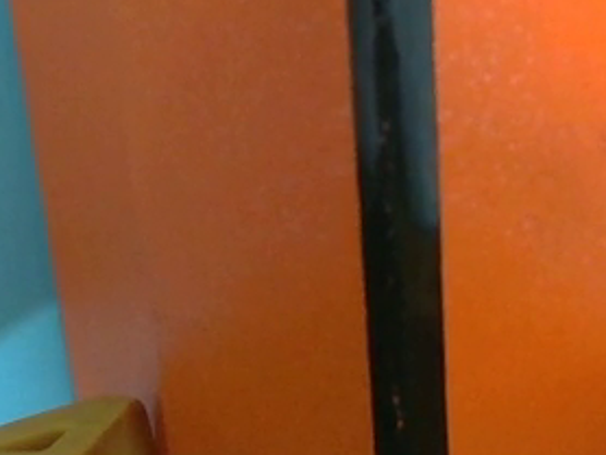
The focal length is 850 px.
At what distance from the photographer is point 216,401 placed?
84 mm

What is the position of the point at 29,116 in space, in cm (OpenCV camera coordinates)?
(-3.3, -1.4, 10.9)

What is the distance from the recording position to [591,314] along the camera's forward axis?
7.5 centimetres

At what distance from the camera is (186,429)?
0.299ft

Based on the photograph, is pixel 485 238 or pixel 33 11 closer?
pixel 485 238

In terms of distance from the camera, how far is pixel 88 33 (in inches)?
3.37

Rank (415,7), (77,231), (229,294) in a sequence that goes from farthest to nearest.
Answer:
(77,231), (229,294), (415,7)

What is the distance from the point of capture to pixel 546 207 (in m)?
0.068

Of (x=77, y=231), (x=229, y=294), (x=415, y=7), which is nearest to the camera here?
(x=415, y=7)

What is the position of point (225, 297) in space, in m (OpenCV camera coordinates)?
(-0.007, 0.006, 0.078)

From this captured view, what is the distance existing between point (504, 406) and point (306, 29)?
0.035 m

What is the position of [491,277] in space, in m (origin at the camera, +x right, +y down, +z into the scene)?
(0.015, 0.004, 0.066)

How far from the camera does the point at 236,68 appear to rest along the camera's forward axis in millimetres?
67

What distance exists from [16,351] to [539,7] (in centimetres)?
8.6

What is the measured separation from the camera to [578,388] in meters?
0.077

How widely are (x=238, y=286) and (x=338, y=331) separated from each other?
0.013 m

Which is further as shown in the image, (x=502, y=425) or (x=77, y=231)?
(x=77, y=231)

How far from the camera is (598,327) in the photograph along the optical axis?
0.249 ft

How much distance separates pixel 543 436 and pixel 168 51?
0.047 m

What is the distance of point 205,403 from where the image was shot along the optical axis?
8.6 centimetres
